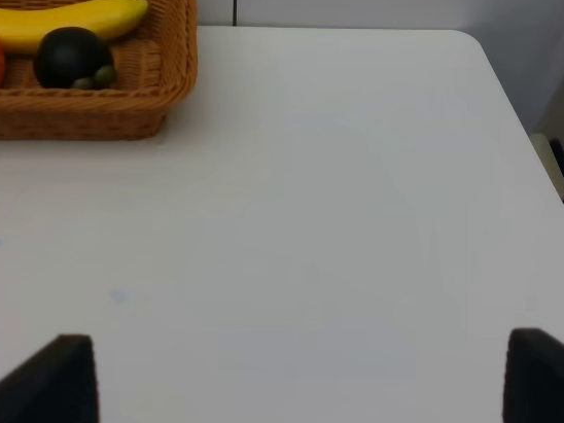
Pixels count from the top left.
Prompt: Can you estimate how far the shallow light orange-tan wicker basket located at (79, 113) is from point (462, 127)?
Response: Around 13.4 in.

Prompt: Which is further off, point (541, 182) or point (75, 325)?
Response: Point (541, 182) is more distant.

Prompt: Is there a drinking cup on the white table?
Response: No, there isn't.

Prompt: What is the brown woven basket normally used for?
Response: Holding or carrying things

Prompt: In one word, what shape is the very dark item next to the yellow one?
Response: Round

